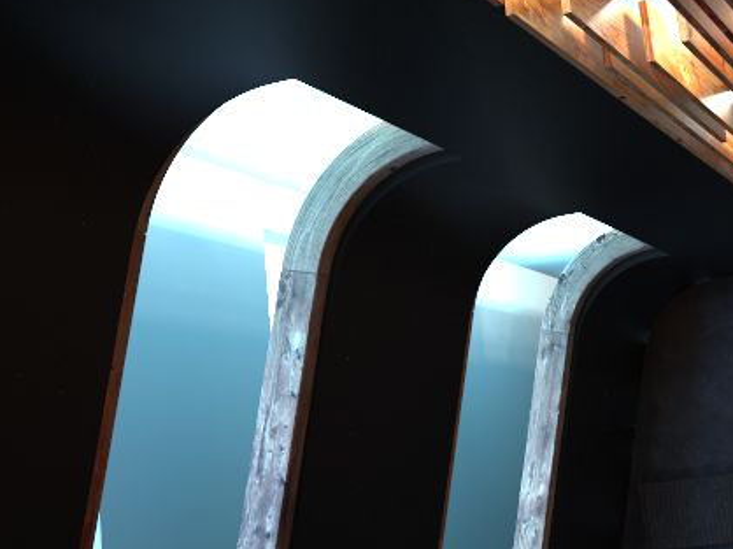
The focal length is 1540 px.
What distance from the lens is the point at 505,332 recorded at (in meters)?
11.9

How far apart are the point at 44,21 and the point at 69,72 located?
1.02 ft

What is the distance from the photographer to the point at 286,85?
688 cm

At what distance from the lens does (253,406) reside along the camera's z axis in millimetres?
8209

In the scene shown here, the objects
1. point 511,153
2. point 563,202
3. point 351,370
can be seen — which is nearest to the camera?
point 511,153

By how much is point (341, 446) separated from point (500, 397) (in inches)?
193

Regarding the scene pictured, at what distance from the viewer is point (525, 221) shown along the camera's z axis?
768 centimetres

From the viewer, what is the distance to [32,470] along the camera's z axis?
4889 mm

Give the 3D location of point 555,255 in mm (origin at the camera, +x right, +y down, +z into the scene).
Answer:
(1482, -157, 12072)

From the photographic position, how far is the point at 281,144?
7.92m

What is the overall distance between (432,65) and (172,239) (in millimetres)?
3006

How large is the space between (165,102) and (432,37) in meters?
0.89

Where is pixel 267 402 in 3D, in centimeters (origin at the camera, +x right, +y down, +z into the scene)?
(-41, 52, 649)

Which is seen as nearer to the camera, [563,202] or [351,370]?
[351,370]

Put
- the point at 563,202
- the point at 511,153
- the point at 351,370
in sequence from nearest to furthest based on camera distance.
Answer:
the point at 511,153 → the point at 351,370 → the point at 563,202

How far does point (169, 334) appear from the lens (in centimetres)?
758

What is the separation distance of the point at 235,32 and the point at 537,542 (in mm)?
5549

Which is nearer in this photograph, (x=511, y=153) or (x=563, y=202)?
(x=511, y=153)

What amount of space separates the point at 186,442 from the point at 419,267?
4.71 feet

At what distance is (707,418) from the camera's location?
34.9 feet

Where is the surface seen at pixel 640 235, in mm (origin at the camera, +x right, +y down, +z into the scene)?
(1531, -217, 8541)

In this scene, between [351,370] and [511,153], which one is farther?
[351,370]

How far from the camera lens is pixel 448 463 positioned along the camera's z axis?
309 inches
